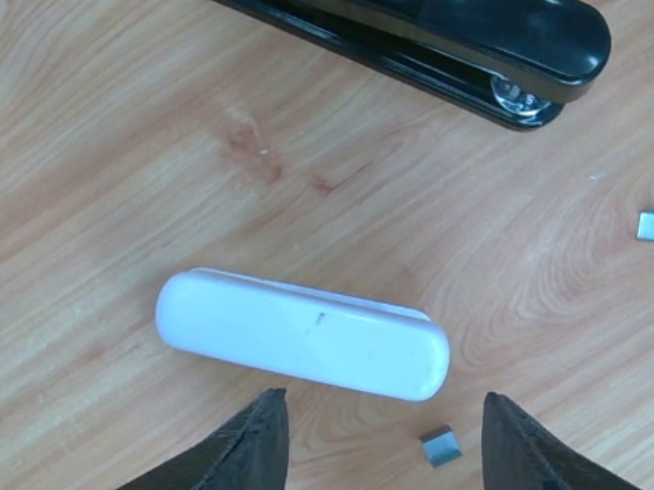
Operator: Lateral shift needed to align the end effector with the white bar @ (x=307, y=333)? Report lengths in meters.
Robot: left: 0.027
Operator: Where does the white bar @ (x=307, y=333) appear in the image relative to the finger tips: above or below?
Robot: Above.
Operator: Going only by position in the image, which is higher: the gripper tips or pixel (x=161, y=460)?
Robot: The gripper tips.
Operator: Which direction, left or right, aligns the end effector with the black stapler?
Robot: right
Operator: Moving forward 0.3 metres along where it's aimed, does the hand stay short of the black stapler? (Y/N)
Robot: N.
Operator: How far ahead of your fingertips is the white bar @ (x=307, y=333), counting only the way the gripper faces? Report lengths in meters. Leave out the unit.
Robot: 0.061
